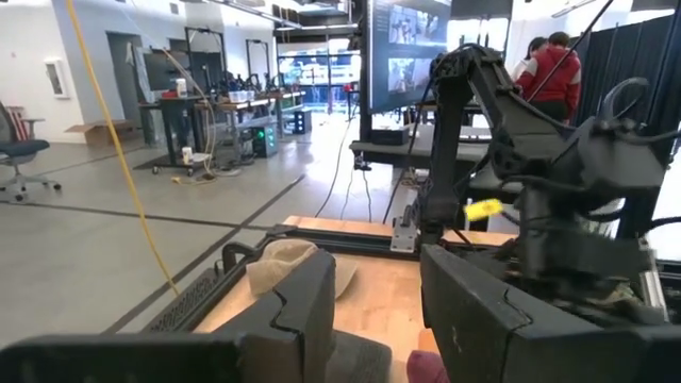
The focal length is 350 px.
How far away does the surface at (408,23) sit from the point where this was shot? It's 122.5 cm away.
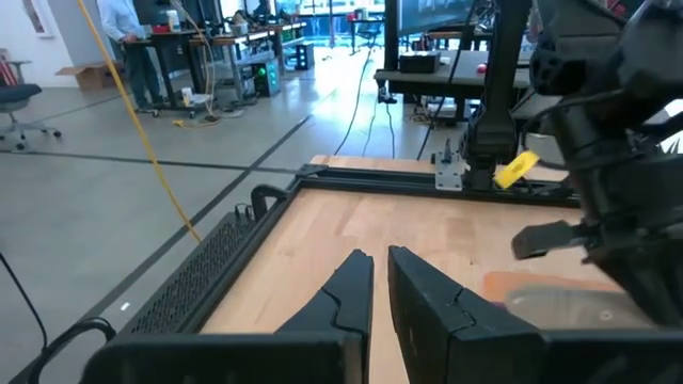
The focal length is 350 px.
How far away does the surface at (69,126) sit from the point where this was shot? It's 415.5 cm away.
